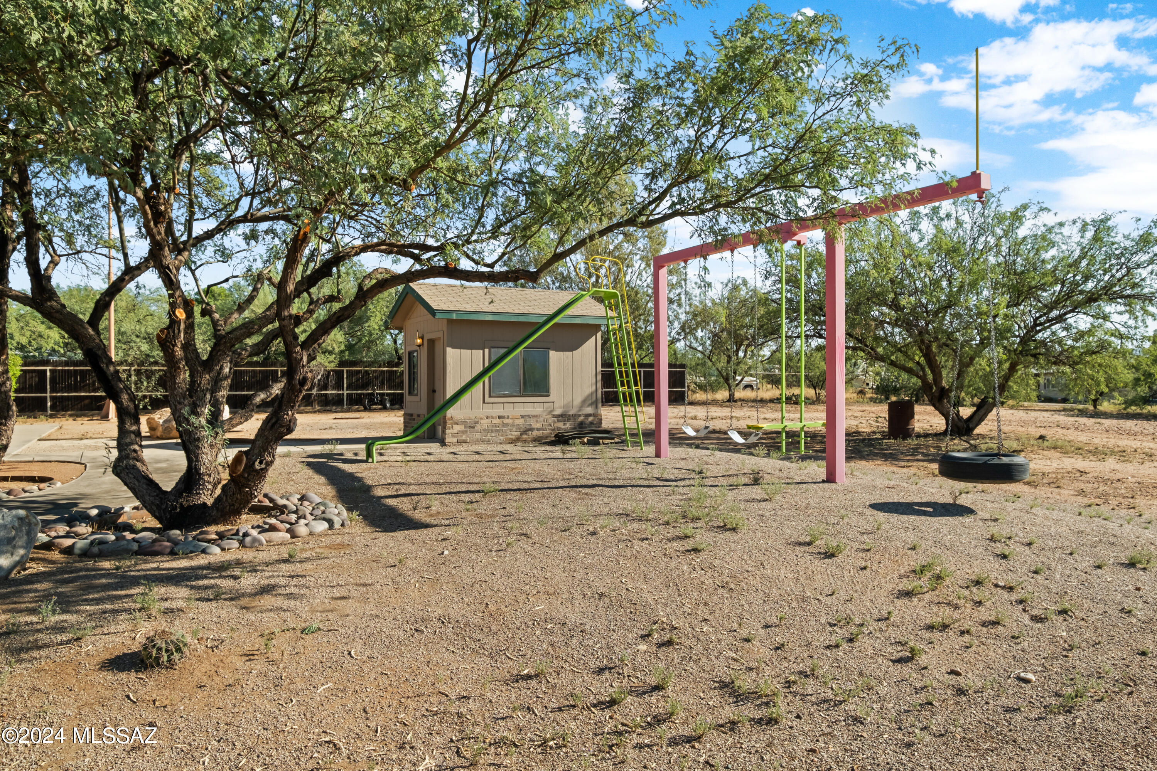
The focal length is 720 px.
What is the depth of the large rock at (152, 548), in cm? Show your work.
Edge pixels: (137, 550), (173, 548)
True size ≈ 31.1 cm
Size in pixels = √((173 - 137)² + (550 - 548)²) = 36 px
Distance from the camera = focal length · true size / size in pixels = 720 · 31.1 / 36 = 622.0 cm
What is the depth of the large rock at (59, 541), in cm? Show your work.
Edge pixels: (38, 548), (75, 537)
True size ≈ 34.2 cm
Size in pixels = √((75 - 38)² + (548 - 537)²) = 39 px
Distance from the camera = focal length · true size / size in pixels = 720 · 34.2 / 39 = 631.4 cm
